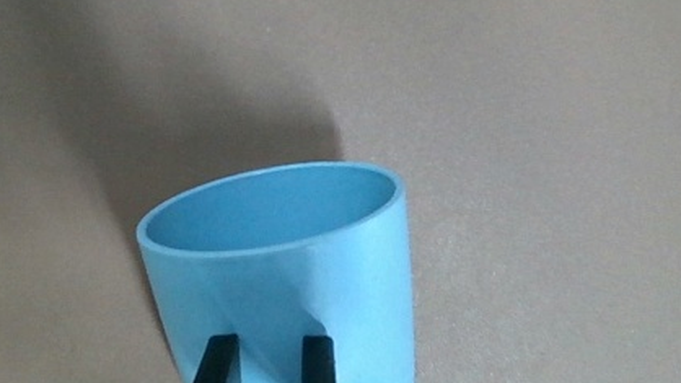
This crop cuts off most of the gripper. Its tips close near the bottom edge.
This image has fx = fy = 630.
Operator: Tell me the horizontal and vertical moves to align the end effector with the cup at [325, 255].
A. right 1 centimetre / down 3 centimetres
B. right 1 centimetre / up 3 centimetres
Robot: B.
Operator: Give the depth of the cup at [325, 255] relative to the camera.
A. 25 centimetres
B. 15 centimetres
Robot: B.
